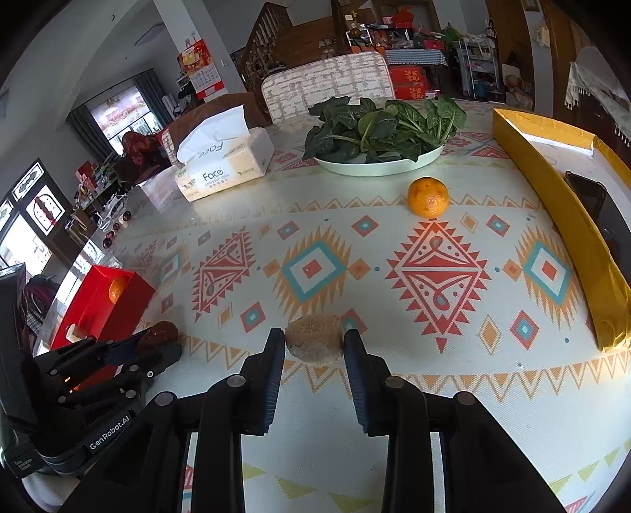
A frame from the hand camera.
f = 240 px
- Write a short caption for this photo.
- Robot gripper over a patterned dining table
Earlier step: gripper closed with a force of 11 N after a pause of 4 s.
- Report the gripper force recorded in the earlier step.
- 11 N
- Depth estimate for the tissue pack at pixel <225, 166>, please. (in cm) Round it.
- The tissue pack at pixel <225, 166> sits about 29 centimeters away.
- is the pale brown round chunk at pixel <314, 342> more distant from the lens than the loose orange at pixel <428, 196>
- No
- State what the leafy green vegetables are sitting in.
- A pale, shallow dish
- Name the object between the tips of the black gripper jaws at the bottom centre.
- It is a pale brown, rounded lump.
